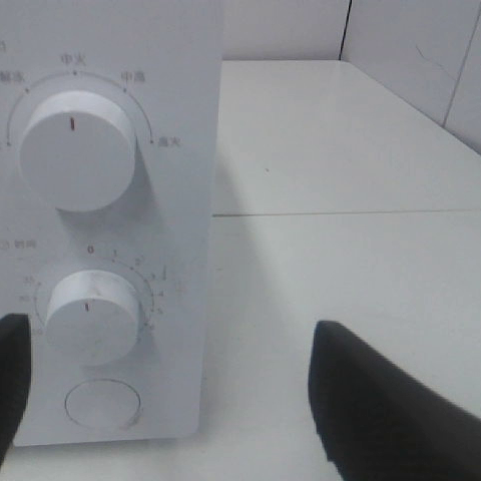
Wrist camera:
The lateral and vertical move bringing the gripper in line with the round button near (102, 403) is 3.2 centimetres left and 9.4 centimetres down.
